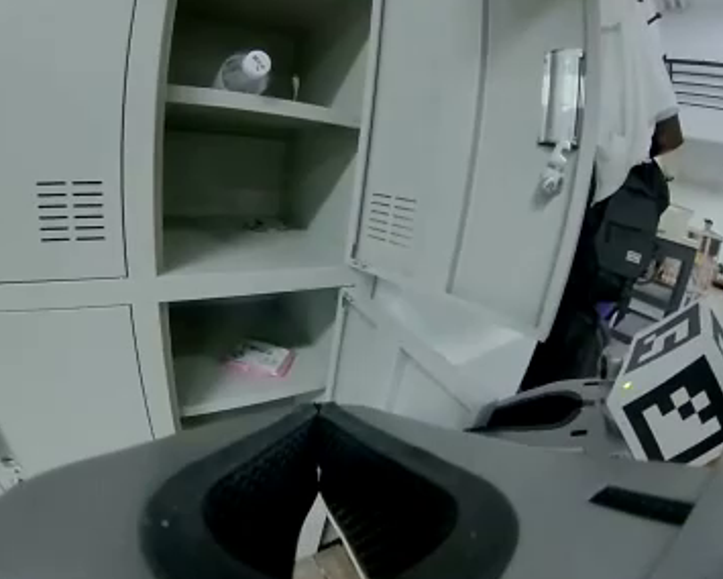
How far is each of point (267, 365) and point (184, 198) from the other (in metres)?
0.41

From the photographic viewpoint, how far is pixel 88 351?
0.27m

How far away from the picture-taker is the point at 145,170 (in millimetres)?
238

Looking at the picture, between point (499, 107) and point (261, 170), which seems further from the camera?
point (261, 170)

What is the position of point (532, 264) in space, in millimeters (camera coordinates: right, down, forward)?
(163, -21, 280)

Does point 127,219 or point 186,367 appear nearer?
point 127,219

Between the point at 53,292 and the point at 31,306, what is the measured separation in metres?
0.03

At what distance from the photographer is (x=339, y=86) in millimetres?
467

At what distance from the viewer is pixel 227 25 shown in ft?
1.58

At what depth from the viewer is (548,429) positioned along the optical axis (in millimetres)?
200

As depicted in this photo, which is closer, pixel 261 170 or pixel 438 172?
pixel 438 172

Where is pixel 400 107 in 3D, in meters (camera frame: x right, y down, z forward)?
(0.052, -0.217, 0.333)

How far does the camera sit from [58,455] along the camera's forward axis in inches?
10.86

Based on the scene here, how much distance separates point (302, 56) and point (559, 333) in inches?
51.59

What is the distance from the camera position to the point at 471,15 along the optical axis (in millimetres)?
240

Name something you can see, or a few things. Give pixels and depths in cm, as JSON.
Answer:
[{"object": "bottle", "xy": [245, 70], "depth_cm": 28.0}, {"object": "pink packet", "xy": [253, 361], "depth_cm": 55.4}]

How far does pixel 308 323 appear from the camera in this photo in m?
0.66

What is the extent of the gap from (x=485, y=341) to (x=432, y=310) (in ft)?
0.73
